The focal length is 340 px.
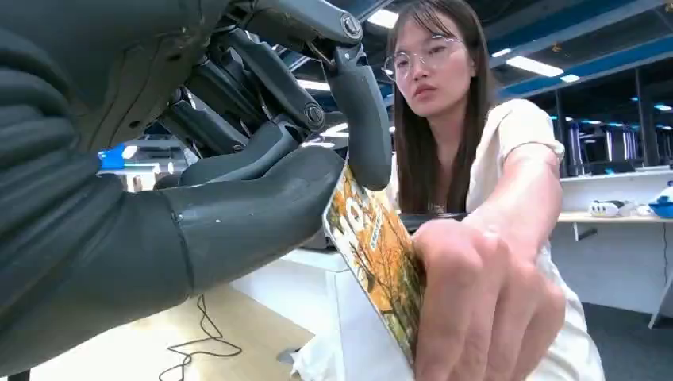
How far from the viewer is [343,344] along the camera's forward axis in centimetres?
32.3

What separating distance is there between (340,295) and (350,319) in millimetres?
26

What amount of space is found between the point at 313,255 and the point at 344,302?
0.07 m

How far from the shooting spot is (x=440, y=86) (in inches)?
23.38

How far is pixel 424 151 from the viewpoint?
2.207ft

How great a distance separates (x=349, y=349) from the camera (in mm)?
326

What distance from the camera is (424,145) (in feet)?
2.20

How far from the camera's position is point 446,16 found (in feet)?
1.88

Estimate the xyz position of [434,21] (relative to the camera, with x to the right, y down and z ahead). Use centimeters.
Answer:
(15.0, -29.4, 57.1)

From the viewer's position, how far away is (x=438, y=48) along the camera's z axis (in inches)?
22.81

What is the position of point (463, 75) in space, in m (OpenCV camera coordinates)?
(0.205, -0.211, 0.592)

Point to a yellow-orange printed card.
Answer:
[373, 245]

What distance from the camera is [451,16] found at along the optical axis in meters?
0.58
